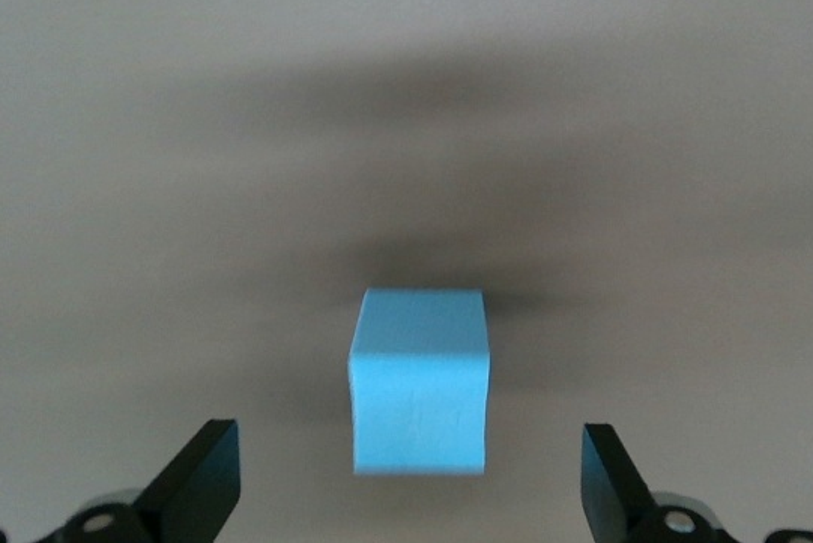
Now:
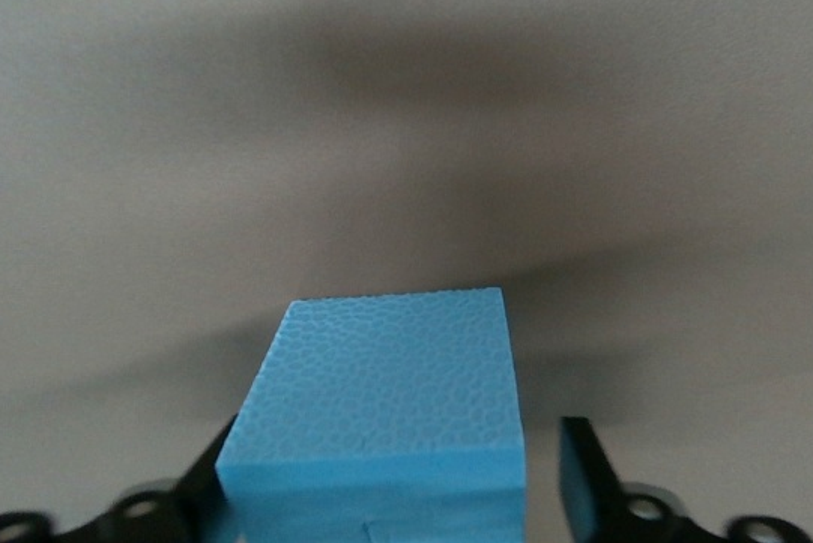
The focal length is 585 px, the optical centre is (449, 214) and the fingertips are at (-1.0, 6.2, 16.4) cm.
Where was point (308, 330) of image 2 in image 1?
[380, 304]
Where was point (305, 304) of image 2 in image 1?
[375, 292]
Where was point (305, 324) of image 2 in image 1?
[378, 302]
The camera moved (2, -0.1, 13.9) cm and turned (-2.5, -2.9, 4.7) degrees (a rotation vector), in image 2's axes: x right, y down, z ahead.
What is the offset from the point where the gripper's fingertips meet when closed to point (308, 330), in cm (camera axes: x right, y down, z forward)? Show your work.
In image 1: (380, 304)
Lens distortion: small
With the camera's turn undone = (380, 304) rotated by (2.5, 2.9, -4.7) degrees = (417, 282)
Disparity in x = 417 - 308 = 109 px
Pixels from centre = 417 - 449 = -32 px
Depth = (focal length * move right - pixels from centre * move ahead) / disparity = (585 * 2 - (-32) * 13.9) / 109 = (1170 - (-444.8)) / 109 = 1614.8 / 109 = 14.8 cm
Right of the camera = (x - centre x) * depth / focal length = (308 - 449) * 14.8 / 585 = -3.6 cm
Down from the camera = (y - centre y) * depth / focal length = (330 - 214) * 14.8 / 585 = 2.9 cm
Offset = (right, down, depth) - fingertips = (-3.6, 2.9, 14.8) - (-1.0, 6.2, 16.4) = (-2.6, -3.3, -1.6) cm
Between the fingers? no
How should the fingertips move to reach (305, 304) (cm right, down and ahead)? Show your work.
In image 1: (375, 292)
Lens distortion: small
With the camera's turn undone = (375, 292) rotated by (2.5, 2.9, -4.7) degrees = (411, 270)
Disparity in x = 411 - 305 = 106 px
Pixels from centre = 411 - 449 = -38 px
Depth = (focal length * move right - pixels from centre * move ahead) / disparity = (585 * 2 - (-38) * 13.9) / 106 = (1170 - (-528.2)) / 106 = 1698.2 / 106 = 16.0 cm
Right of the camera = (x - centre x) * depth / focal length = (305 - 449) * 16.0 / 585 = -3.9 cm
Down from the camera = (y - centre y) * depth / focal length = (304 - 214) * 16.0 / 585 = 2.5 cm
Offset = (right, down, depth) - fingertips = (-3.9, 2.5, 16.0) - (-1.0, 6.2, 16.4) = (-2.9, -3.7, -0.4) cm
Between the fingers? no
